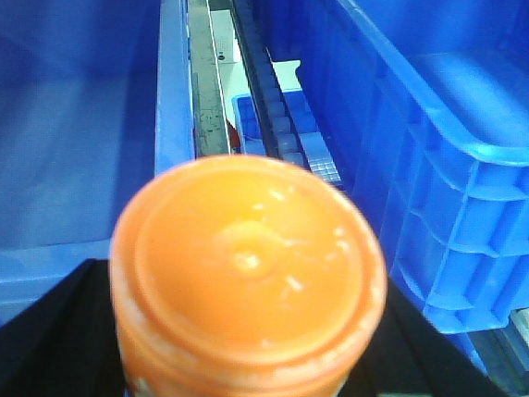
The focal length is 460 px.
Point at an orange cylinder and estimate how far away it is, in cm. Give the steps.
Location: (248, 260)
Edges: (110, 277), (386, 277)
Apparent span = 386 - 110 = 276 px
Real span ≈ 4.8 cm
Distance = focal length * real span / apparent span = 460 * 4.8 / 276 = 8.0 cm
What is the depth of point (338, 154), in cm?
48.0
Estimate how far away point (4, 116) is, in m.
0.572
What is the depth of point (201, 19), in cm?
73.1
